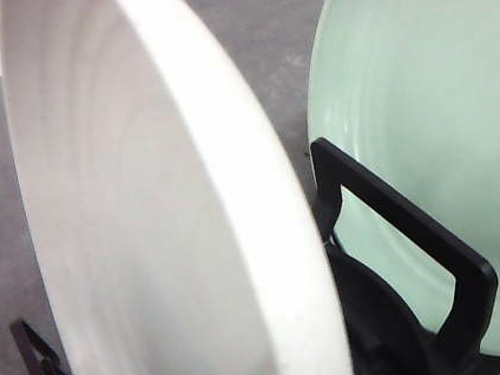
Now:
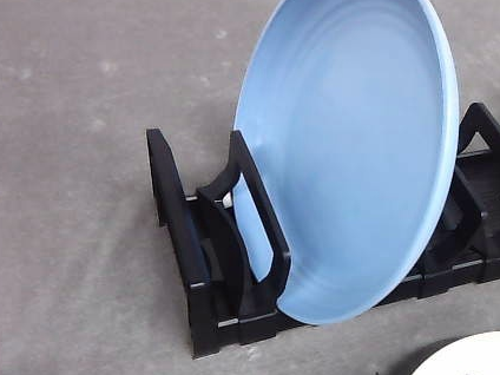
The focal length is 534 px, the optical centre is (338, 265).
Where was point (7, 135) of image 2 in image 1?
out of view
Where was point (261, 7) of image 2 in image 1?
out of view
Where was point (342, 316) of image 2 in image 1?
out of view
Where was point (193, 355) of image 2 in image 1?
out of view
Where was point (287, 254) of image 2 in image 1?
out of view
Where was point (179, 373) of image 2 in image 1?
out of view
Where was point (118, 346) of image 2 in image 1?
out of view
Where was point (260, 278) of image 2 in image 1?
out of view
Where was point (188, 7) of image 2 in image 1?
out of view
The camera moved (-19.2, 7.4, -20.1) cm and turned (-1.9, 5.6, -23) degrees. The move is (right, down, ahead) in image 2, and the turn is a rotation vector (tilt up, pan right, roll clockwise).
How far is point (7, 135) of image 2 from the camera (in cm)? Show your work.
Same point in image 1: out of view, so can't triangulate
Depth by eye ≈ 41.1 cm
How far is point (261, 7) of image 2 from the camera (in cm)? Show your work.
Same point in image 1: out of view, so can't triangulate
Depth by eye ≈ 57.8 cm
